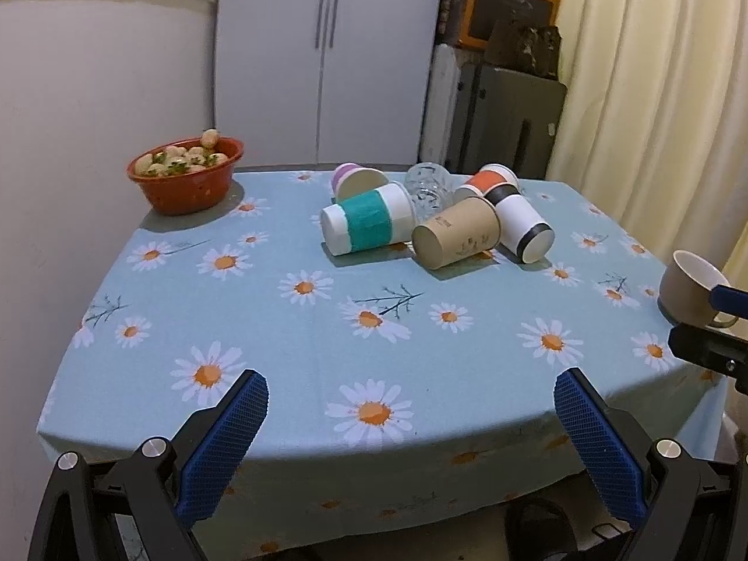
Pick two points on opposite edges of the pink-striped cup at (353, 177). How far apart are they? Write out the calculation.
Actual size ≈ 6.1 cm
Edge pixels: (331, 186), (377, 169)
Size in pixels = √((377 − 331)² + (186 − 169)²) = 49 px
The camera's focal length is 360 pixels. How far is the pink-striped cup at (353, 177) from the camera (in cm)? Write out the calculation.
Distance from the camera = focal length × actual size / size in pixels = 360 × 6.1 / 49 = 44.8 cm
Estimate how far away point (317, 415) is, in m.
0.23
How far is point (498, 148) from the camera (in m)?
1.30
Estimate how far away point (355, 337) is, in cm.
30.2
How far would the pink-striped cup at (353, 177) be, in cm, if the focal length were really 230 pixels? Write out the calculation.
Distance from the camera = focal length × actual size / size in pixels = 230 × 6.1 / 49 = 28.6 cm
